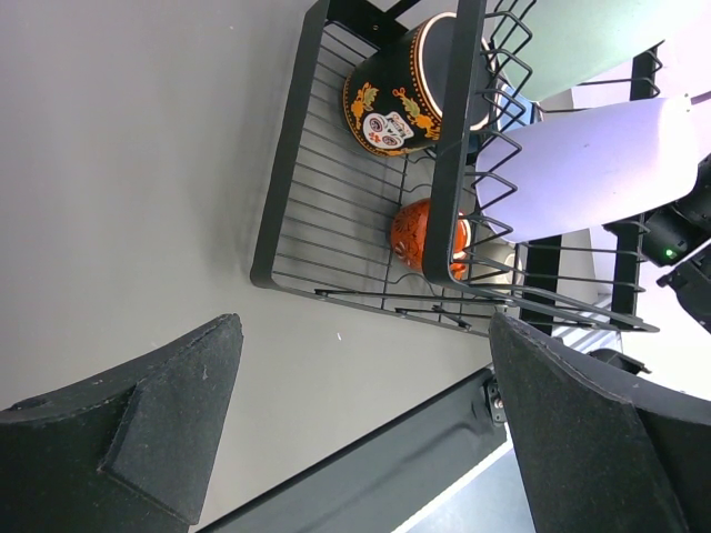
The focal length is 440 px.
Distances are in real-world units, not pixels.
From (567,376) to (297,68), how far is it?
39.2 cm

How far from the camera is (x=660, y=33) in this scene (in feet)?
0.83

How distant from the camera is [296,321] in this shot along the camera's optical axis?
16.97 inches

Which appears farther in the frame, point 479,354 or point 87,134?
point 479,354

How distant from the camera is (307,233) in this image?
42.7 centimetres

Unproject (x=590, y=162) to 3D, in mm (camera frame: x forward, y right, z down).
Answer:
(233, 124, -57)

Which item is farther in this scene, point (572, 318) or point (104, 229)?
point (104, 229)

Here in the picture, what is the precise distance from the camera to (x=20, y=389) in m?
0.30

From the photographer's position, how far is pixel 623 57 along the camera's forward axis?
27.1cm

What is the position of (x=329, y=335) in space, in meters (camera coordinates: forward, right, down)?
(0.453, -0.033, 0.072)

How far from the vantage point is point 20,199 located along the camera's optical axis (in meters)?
0.30

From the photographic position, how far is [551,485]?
10.0cm

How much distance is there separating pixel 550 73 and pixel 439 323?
0.30 m

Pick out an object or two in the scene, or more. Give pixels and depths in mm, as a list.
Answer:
- black-handled patterned mug [406,93]: 365 mm

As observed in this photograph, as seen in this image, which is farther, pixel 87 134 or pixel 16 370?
pixel 87 134

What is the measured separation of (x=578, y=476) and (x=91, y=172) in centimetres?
36.7

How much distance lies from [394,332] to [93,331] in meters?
0.30

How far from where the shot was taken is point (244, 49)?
400 millimetres
